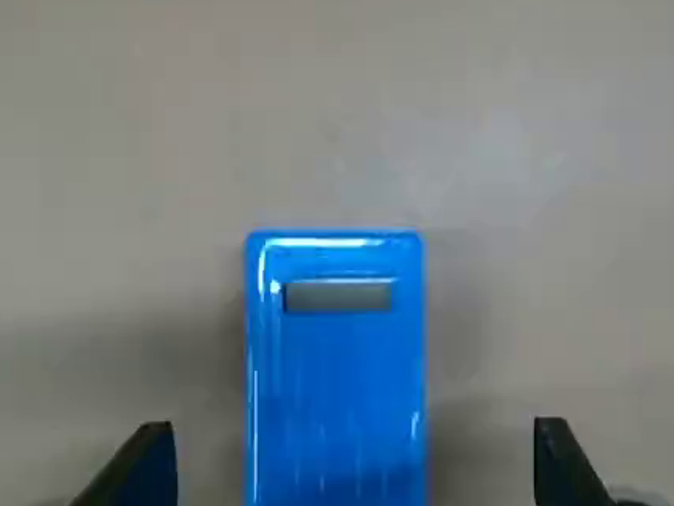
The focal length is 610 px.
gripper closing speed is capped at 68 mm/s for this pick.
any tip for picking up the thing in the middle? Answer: grip it gently by its long sides
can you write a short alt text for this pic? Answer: a glossy blue piece with a slot near one end lies on a plain grey surface between two dark gripper fingers.
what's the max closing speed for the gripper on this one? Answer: 68 mm/s
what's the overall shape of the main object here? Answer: a rectangle with rounded corners
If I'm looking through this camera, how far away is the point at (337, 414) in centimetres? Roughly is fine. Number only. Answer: 17
